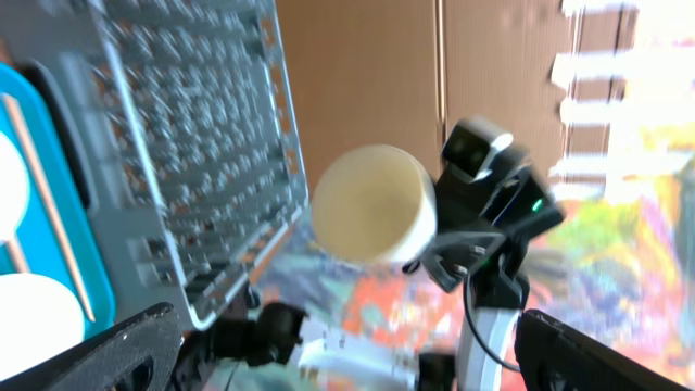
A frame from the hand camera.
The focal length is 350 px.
Q: Give me the difference in range between point [425, 153] and point [43, 306], the first being farther.
A: 637 millimeters
Q: For this image, is the camera closer to point [262, 129] or not, when compared with point [139, 256]? Reply YES or NO.
A: NO
Q: Guess how far point [526, 194] is from the lens.
A: 350 millimeters
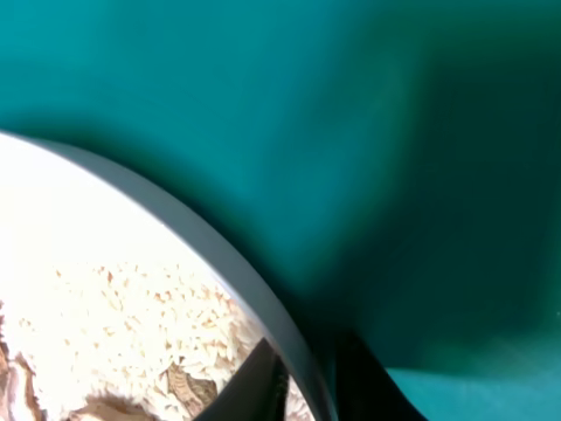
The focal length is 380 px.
Q: Give me the difference in range between point [34, 291] and point [479, 179], the first being farther.
A: 59 millimeters
Q: For this image, is the camera closer to point [548, 138] or not, when compared with point [16, 350]? Reply YES or NO.
A: YES
Q: Guess how far point [372, 167] is from the lens.
A: 81 millimeters
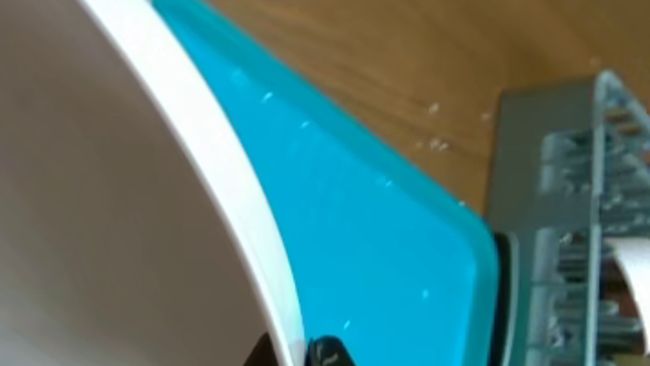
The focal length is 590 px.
Q: Give me the difference in range between point [455, 111] and point [297, 129], the first being farther.
A: 147 millimeters
Q: For this image, is the camera closer to point [638, 28] or not, when compared with point [531, 345]? Reply YES or NO.
A: NO
Q: Guess how far point [464, 57] is from the lens.
A: 594 millimeters
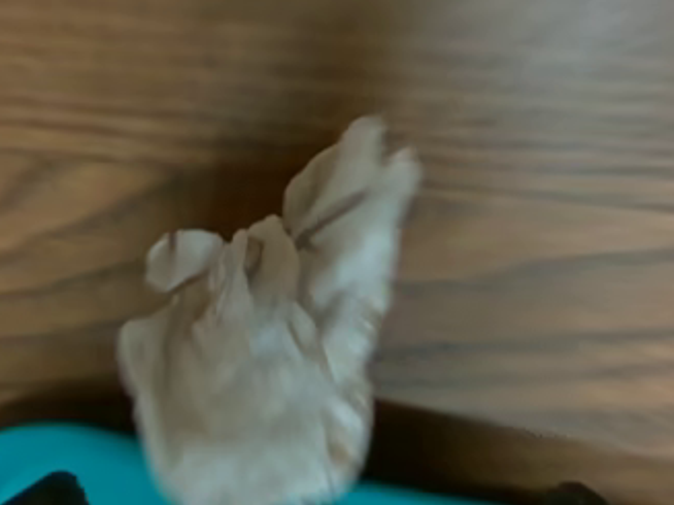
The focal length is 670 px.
Q: Guess how far point [664, 312] is from the lens.
A: 152 millimeters
